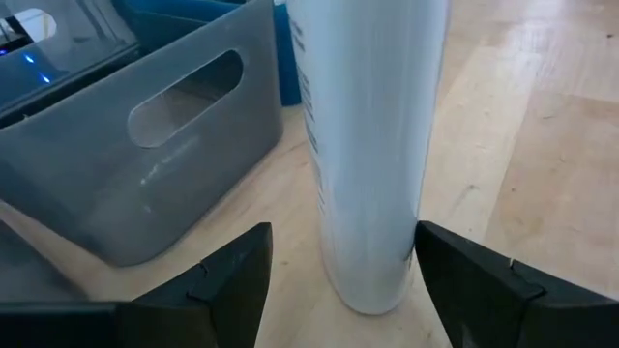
Distance from the point at 545,29 to the bottle at 370,145, in metres? A rough figure will do.
0.29
Quick one: the point at 98,224 nearer the lens than the bottle at 370,145? Reply YES or NO.
NO
Please determine whether the point at 545,29 is closer to the camera than the point at 32,188. Reply YES or NO.
NO
